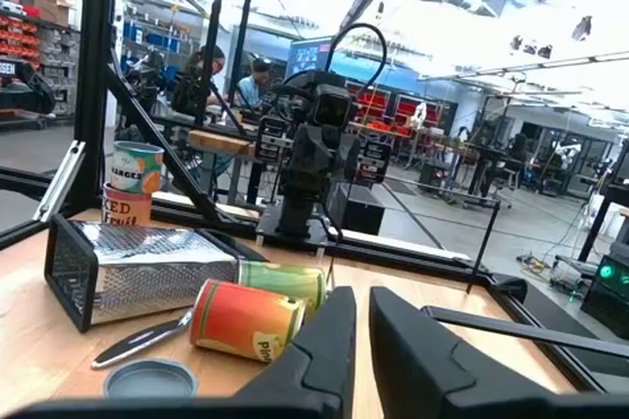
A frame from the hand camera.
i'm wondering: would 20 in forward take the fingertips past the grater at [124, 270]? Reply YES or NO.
YES
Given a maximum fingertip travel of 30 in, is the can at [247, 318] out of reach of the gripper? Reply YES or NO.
NO
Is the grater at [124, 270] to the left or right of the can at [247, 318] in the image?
left
